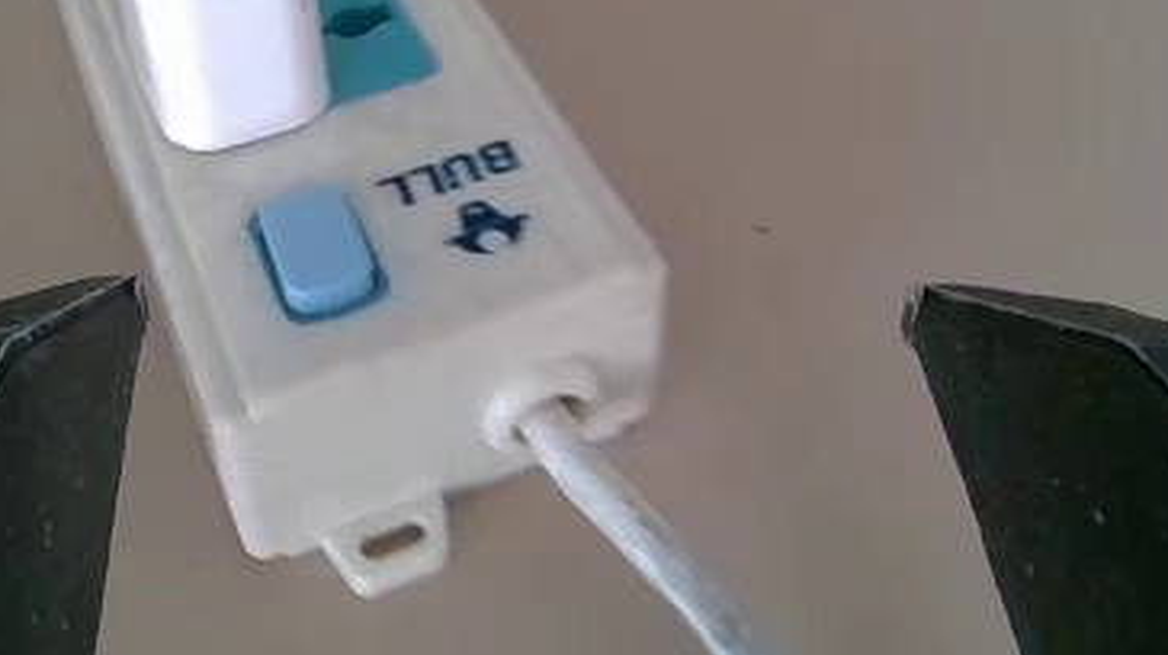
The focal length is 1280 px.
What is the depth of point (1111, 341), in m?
0.08
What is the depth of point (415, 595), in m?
0.17
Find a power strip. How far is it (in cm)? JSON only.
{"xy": [412, 271], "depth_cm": 16.6}
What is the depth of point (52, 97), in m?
0.24
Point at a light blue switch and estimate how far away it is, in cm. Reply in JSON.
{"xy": [309, 232], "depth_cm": 16.6}
